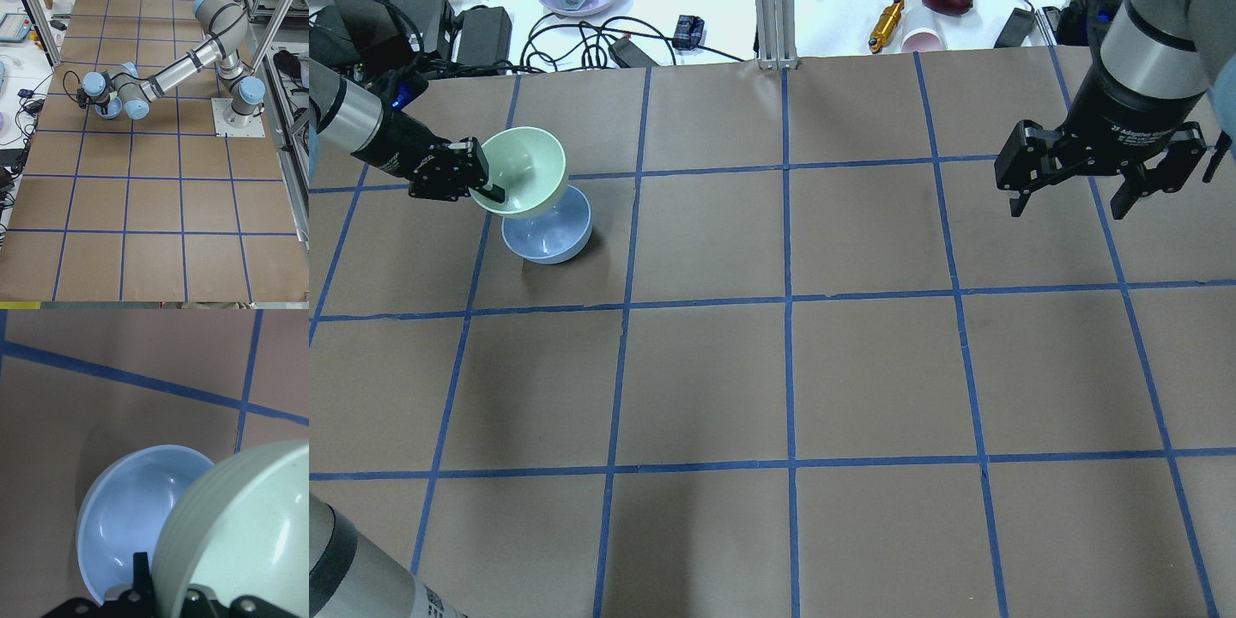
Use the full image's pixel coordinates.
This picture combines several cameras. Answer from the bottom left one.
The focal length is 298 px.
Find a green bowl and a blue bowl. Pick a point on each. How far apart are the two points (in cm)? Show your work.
Green bowl: pixel (258, 528), depth ≈ 16.0 cm
Blue bowl: pixel (129, 522), depth ≈ 26.3 cm
Offset across the image ≈ 7.1 cm
Depth offset = 26.3 - 16.0 = 10.3 cm
Distance = √(offset across the image² + depth offset²) = √(7.1² + 10.3²) = 12.5 cm
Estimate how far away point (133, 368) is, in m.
0.254
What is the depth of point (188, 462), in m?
0.240
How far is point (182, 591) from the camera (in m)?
0.106
